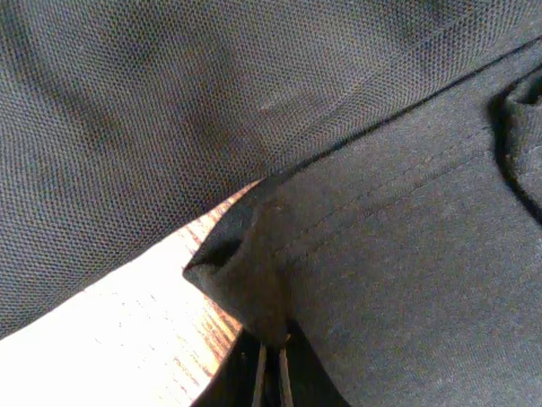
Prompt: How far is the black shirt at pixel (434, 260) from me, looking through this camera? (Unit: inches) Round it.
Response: 4 inches

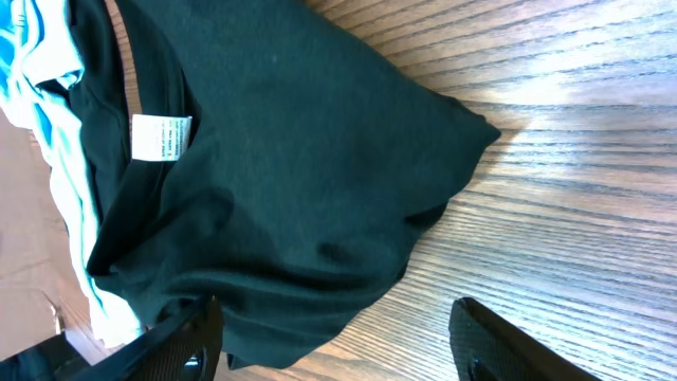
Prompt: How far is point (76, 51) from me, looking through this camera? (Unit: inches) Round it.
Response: 14 inches

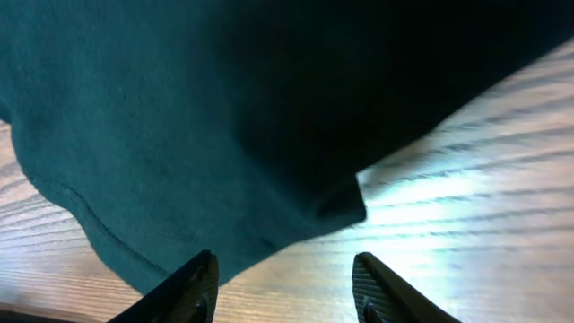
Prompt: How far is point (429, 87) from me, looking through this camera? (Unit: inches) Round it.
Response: 3 inches

